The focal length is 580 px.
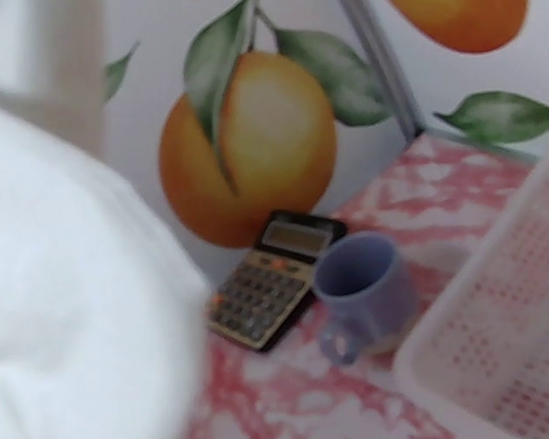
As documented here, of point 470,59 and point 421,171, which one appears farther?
point 421,171

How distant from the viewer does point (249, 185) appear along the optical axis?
81.5cm

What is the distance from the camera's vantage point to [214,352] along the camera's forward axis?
0.682 m

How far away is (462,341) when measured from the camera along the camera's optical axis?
43.3 centimetres

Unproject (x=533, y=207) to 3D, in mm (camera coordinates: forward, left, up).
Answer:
(481, -238, 14)

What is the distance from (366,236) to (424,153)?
0.299 m

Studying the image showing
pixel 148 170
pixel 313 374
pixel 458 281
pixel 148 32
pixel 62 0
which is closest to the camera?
pixel 62 0

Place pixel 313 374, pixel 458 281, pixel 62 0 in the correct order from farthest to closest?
pixel 313 374 > pixel 458 281 > pixel 62 0

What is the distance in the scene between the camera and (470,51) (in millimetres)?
688

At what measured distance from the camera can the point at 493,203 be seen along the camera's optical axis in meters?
0.652

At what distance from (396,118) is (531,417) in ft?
1.922

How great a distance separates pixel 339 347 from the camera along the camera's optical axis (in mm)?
524

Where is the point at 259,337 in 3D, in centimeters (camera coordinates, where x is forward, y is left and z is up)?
(64.7, 1.6, -13.3)

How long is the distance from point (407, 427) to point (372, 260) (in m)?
0.171

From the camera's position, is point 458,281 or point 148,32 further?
point 148,32

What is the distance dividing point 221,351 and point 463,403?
1.072ft

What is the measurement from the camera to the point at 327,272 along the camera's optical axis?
567 mm

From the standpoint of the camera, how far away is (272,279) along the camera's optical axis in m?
0.706

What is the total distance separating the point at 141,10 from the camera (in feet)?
2.222

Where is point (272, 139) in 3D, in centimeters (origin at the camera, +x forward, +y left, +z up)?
(81.3, 0.1, 11.3)

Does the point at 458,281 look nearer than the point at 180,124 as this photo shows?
Yes

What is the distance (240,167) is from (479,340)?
0.451m

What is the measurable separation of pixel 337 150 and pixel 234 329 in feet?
1.103
